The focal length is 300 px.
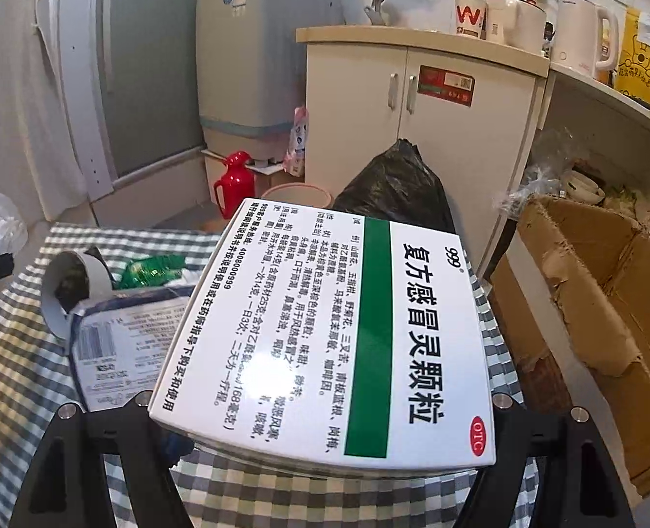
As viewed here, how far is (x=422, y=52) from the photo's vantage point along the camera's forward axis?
58.1cm

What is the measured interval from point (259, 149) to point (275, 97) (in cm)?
20.5

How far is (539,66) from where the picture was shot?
0.412 metres

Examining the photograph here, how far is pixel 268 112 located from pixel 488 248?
825 millimetres

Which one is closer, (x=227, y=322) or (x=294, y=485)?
(x=227, y=322)

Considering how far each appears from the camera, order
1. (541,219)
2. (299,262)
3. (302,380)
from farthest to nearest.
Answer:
(541,219), (299,262), (302,380)

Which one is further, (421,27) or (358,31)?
(421,27)

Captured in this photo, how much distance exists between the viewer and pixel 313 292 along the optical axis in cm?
7.4

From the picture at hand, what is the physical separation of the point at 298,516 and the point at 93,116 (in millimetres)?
1299

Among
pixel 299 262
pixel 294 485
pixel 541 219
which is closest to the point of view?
pixel 299 262

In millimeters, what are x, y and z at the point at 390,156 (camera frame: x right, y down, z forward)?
(166, -273, 718)

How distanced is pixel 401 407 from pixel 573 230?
0.312 metres

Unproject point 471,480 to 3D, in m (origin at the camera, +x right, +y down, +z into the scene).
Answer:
(0.092, 0.137, 0.136)

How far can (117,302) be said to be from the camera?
163mm

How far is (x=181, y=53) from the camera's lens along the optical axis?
0.932m

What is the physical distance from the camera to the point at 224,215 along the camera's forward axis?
3.436 feet

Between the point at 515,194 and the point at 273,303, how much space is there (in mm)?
745

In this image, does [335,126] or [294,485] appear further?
[335,126]

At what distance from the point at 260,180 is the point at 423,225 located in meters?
0.631

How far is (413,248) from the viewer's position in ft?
0.292

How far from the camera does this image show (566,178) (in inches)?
23.67

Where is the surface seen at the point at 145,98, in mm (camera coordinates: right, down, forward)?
(-740, -675, 936)

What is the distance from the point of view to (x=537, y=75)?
17.02 inches
